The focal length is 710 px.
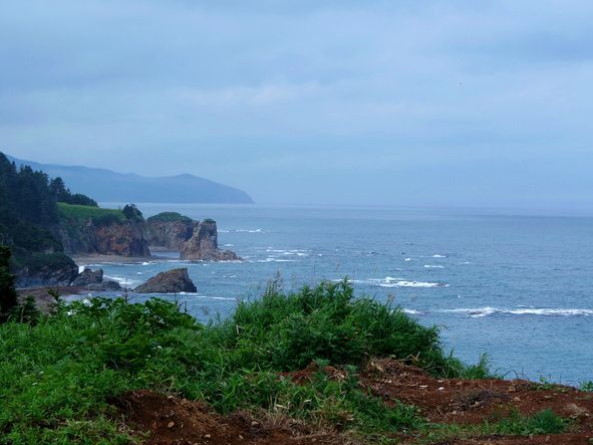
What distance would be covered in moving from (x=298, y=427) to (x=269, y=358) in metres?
1.83

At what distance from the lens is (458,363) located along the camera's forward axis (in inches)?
337

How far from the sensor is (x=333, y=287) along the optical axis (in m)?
8.97

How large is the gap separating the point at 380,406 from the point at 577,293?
2281 inches

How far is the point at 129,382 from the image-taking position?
5.82 metres

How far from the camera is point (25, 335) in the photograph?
22.7 feet

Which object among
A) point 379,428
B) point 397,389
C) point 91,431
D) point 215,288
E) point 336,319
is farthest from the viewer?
point 215,288

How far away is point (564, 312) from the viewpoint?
48391mm

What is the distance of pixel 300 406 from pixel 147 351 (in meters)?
1.46

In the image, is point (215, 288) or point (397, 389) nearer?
point (397, 389)

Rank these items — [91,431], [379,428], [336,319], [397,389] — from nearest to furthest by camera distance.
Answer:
1. [91,431]
2. [379,428]
3. [397,389]
4. [336,319]

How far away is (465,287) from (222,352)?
184ft

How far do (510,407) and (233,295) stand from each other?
1999 inches

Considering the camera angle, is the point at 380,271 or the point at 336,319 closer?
the point at 336,319

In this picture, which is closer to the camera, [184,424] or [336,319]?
[184,424]

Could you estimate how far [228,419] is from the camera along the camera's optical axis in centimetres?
578

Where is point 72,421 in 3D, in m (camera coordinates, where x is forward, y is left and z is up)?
(5.04, 1.58, -1.40)

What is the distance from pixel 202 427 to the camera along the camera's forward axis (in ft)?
18.2

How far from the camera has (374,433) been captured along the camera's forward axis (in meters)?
5.69

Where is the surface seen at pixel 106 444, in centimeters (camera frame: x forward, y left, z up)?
(487, 129, -151)

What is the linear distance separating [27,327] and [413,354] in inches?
168

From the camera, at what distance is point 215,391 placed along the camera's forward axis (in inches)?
246

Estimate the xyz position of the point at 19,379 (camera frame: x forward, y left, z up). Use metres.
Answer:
(5.79, 2.25, -1.27)
